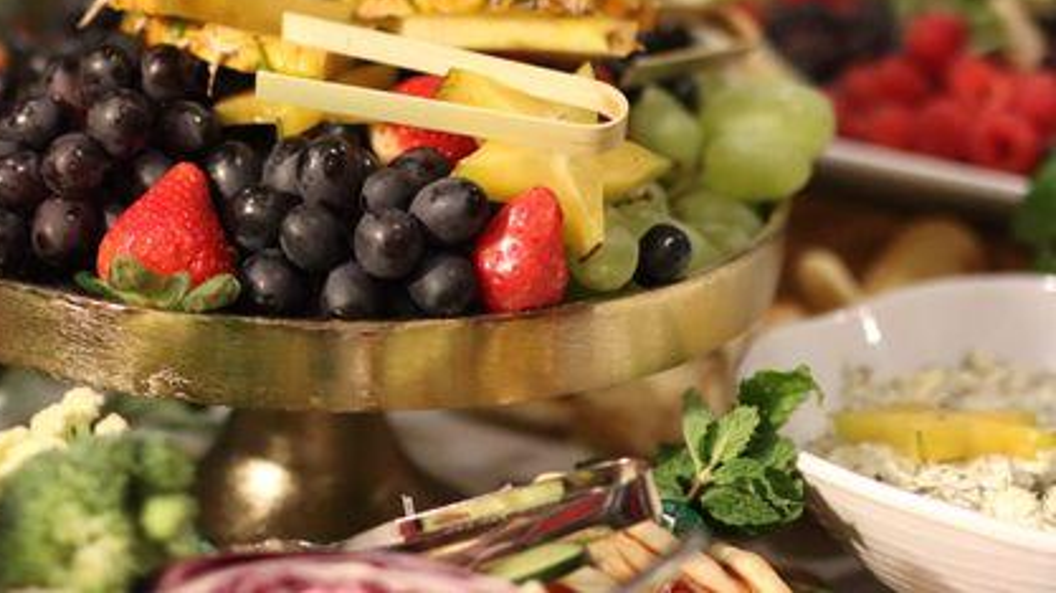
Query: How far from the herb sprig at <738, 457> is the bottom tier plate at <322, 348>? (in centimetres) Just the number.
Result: 16.7
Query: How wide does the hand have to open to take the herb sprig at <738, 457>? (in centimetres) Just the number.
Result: 5.2
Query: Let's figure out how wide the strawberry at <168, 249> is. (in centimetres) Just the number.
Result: 4.8
